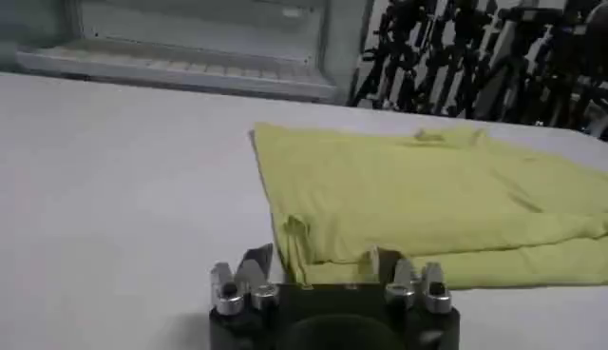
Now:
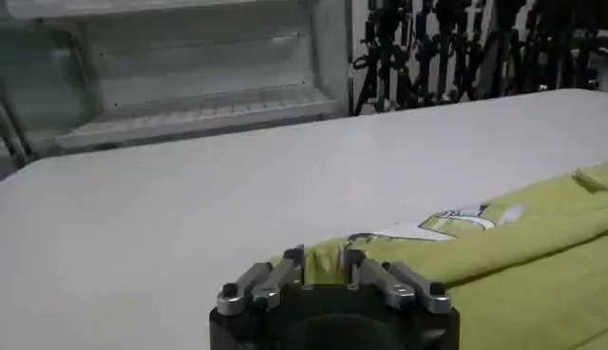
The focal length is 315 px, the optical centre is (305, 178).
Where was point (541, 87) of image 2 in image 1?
[537, 122]
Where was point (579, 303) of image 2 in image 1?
out of view
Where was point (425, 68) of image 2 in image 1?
[431, 76]
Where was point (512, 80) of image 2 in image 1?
[511, 109]
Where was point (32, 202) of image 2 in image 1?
out of view
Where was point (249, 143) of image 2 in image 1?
[235, 109]
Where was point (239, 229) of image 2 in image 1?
[203, 207]
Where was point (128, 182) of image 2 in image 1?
[83, 121]
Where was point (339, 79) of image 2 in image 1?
[344, 66]
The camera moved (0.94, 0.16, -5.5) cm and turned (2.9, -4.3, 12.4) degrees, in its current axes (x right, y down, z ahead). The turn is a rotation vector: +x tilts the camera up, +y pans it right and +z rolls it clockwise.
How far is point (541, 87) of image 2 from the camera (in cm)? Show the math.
Match in image 1: (537, 122)
Lens distortion: small
Corrected for the turn = (537, 122) rotated by (-2.9, 4.3, -12.4) degrees = (555, 82)
Parallax in x = 555 - 541 = 14 px
Pixels from centre = 555 - 305 = 250 px
Depth = (focal length * move right - pixels from centre * move ahead) / parallax = (315 * 0.94 - 250 * (-5.5)) / 14 = (296.1 - (-1375)) / 14 = 1671.1 / 14 = 119.4 cm
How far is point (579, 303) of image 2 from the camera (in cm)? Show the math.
Match in image 1: out of view, so can't triangulate
Depth by eye: about 20.0 cm
